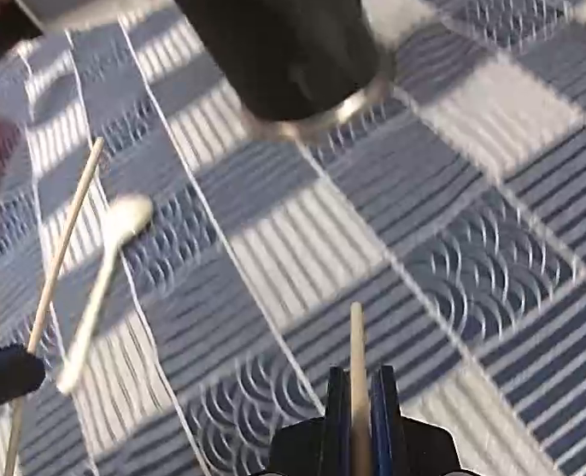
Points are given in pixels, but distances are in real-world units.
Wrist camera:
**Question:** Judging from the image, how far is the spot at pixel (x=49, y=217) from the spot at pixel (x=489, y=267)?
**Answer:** 37.1 cm

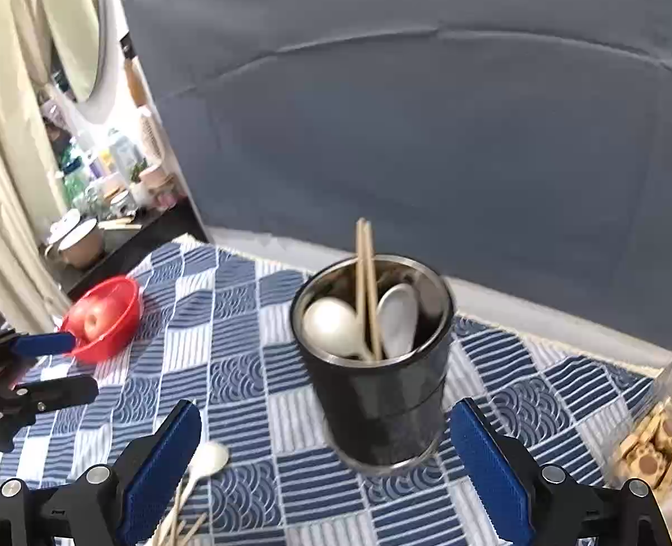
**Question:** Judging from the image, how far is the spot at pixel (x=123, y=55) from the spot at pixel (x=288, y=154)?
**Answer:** 50.0 cm

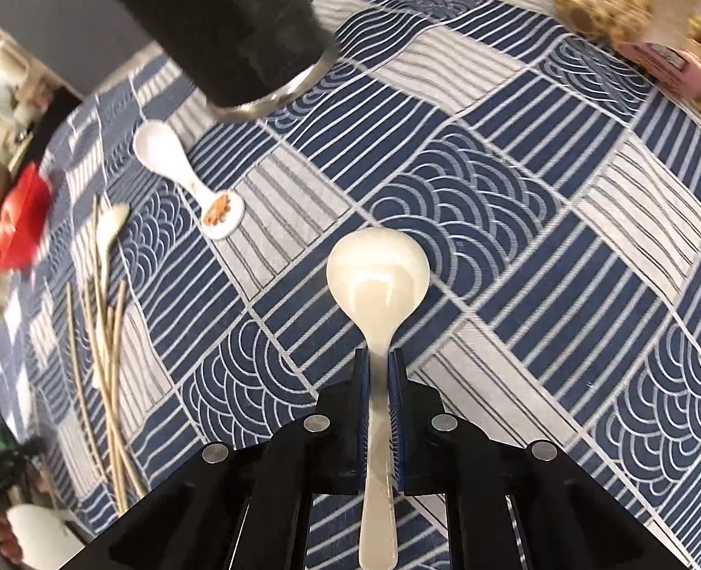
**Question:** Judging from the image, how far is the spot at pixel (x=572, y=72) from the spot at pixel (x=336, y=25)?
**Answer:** 18.8 cm

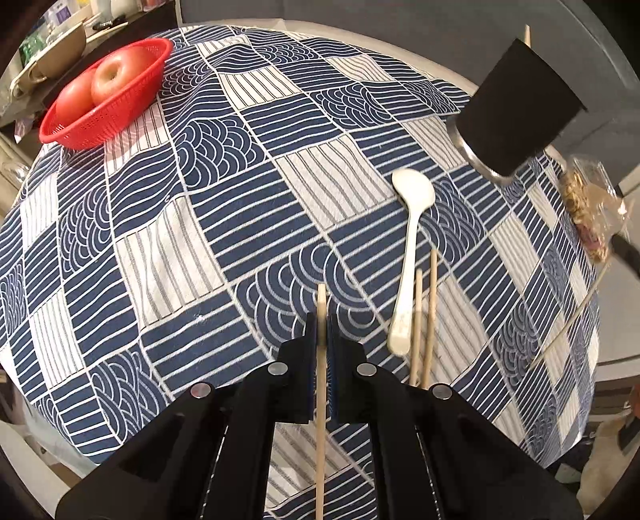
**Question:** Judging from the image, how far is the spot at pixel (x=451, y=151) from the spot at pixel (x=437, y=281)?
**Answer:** 15.9 cm

